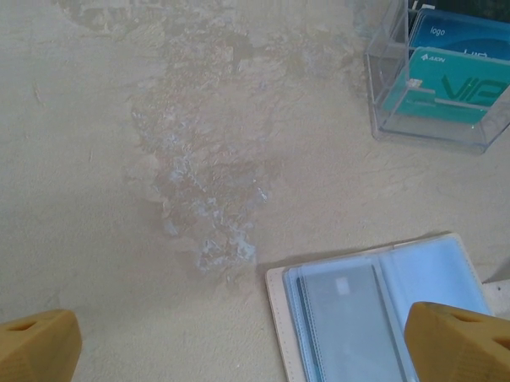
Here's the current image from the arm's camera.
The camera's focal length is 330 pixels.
The up/down offset of the teal card located at (455, 88) from the tool axis, in the gripper frame, is 3.7 centimetres up.
The blue card located at (455, 38) is positioned to the gripper's right.
In my own camera frame, to point at the blue card located at (455, 38) I have to go up.
Relative to the end effector, the teal card located at (455, 88) falls on the right.
Along where the gripper points, the separation between its tips and the blue card located at (455, 38) is 22.0 centimetres.
